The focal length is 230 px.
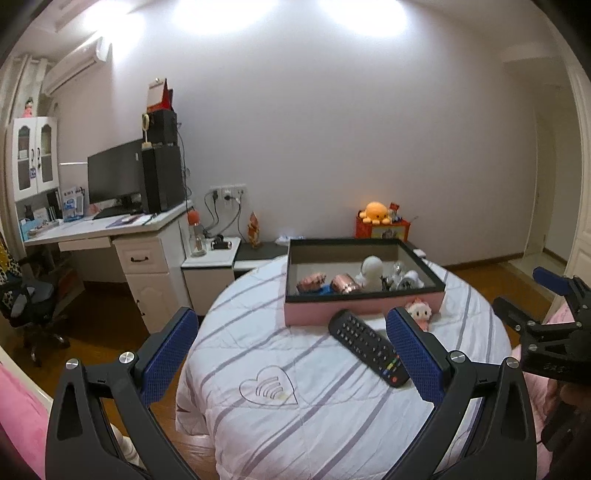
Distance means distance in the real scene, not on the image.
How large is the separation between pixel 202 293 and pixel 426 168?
173.5 cm

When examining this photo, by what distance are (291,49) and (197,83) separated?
637mm

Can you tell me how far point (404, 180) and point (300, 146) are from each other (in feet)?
2.518

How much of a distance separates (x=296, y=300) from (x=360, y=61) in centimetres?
157.7

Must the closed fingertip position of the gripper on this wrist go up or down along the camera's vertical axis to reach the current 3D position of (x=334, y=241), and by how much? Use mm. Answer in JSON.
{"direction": "up", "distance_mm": 39}

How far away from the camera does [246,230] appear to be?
1480 mm

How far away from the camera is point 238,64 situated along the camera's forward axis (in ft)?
3.534

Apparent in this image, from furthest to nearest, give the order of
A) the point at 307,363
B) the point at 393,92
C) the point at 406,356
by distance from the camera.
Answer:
the point at 393,92 → the point at 307,363 → the point at 406,356

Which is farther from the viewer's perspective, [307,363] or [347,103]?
[347,103]

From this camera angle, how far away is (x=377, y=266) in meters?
0.382

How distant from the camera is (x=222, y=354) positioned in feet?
0.914

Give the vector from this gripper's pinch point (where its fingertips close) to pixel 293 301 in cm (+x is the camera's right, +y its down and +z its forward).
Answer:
(0.5, 5.0, 19.5)

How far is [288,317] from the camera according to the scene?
0.335m

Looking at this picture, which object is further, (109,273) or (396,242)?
(109,273)

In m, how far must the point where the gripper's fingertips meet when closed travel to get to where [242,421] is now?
0.173

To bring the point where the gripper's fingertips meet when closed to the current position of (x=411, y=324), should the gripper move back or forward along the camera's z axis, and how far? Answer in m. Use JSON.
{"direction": "back", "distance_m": 0.045}

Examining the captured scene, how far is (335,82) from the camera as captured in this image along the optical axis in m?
1.164

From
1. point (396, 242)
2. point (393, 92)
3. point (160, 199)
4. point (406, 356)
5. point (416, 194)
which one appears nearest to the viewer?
point (406, 356)

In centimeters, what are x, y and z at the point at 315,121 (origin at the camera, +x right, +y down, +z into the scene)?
(15.5, -74.7, 125.9)

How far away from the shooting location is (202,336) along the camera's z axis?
12.22 inches

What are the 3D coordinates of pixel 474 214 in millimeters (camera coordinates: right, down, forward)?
(1688, -261, 1563)

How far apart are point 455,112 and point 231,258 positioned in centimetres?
199.5

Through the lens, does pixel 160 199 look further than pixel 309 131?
No

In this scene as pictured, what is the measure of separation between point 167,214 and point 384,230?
4.024ft

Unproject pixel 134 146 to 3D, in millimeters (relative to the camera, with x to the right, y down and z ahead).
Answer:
(-951, -591, 1064)

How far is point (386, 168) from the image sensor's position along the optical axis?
4.578 ft

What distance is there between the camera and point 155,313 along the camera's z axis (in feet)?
3.481
